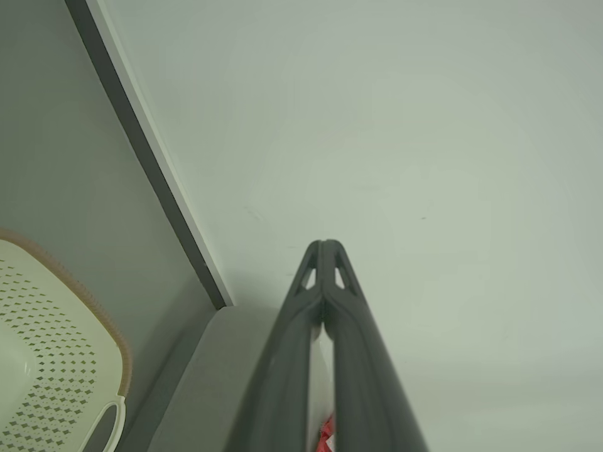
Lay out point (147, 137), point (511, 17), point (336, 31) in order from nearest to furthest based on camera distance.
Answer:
point (511, 17)
point (336, 31)
point (147, 137)

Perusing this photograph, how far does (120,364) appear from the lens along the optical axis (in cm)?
41.1

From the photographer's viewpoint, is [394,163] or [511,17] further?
[394,163]

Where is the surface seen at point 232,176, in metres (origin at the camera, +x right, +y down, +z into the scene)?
(-0.143, -0.103, 0.645)

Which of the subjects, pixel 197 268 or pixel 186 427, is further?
pixel 197 268

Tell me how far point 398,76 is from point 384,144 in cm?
12.2

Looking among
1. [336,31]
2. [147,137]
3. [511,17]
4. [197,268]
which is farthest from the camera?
[197,268]

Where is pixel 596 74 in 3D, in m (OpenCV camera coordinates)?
(0.442, -0.230, 0.415)

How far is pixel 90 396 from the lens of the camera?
1.354ft

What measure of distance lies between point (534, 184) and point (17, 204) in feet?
2.708

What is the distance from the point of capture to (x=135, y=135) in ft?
2.032

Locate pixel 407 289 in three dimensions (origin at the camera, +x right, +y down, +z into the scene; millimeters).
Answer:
(252, 149, 694)

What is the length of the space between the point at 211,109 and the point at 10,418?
0.555 m

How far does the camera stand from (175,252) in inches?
28.42

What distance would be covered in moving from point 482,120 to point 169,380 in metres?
0.804

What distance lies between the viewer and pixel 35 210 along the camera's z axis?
17.91 inches

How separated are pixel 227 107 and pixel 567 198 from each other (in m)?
0.648

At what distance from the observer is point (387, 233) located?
658mm

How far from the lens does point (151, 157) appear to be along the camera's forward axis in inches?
25.25

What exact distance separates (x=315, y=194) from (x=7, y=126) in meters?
0.496

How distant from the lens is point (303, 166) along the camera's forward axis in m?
0.618

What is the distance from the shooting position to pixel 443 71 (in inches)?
18.60
